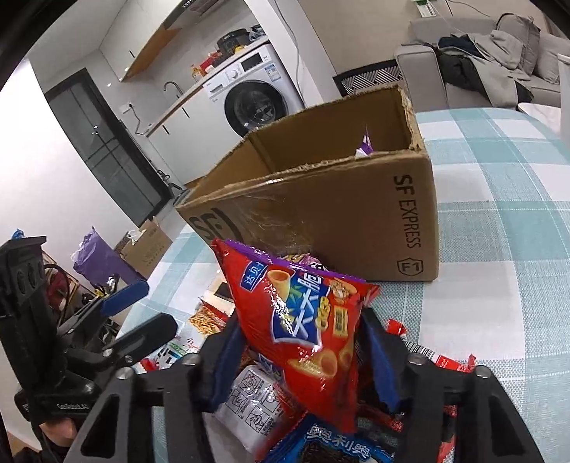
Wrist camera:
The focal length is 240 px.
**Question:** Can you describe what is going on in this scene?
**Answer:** A black gripper is holding a shiny red and purple snack packet above a table with a blue and white checked cover. Other packets lie beneath it, and an open cardboard box stands just behind. Further back are a front-loading washing machine and a grey sofa with clothes on it.

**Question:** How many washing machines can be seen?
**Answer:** There is one washing machine.

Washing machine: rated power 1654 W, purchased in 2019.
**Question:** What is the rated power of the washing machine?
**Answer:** The washing machine's rated power is 1654 W.

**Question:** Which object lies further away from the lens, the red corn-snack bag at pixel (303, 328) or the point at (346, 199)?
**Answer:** point at (346, 199)

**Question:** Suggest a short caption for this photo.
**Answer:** Gripper holding a red snack packet

